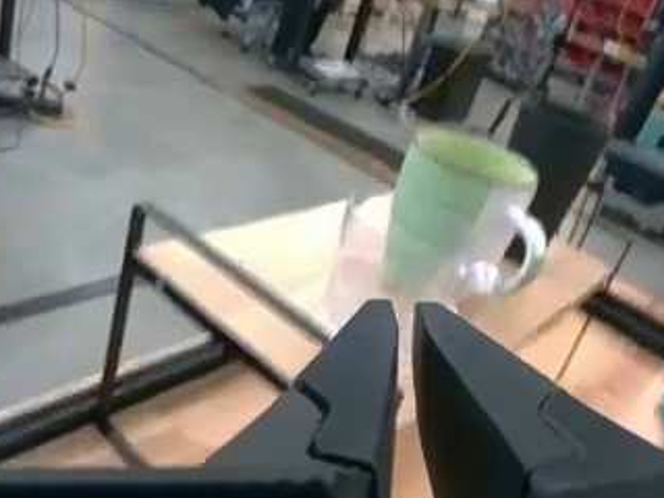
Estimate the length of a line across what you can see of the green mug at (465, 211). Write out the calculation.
True size ≈ 9.1 cm
Opposite edges: (393, 207), (530, 215)
Apparent size = sqrt((530 - 393)^2 + (215 - 207)^2) = 137 px
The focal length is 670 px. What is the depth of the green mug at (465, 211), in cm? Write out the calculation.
Depth = focal length * true size / apparent size = 670 * 9.1 / 137 = 44.5 cm
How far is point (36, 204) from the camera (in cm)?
236.7
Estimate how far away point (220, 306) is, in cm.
42.2
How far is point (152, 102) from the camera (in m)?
3.56
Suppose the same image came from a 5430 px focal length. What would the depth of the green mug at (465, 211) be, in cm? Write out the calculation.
Depth = focal length * true size / apparent size = 5430 * 9.1 / 137 = 360.7 cm
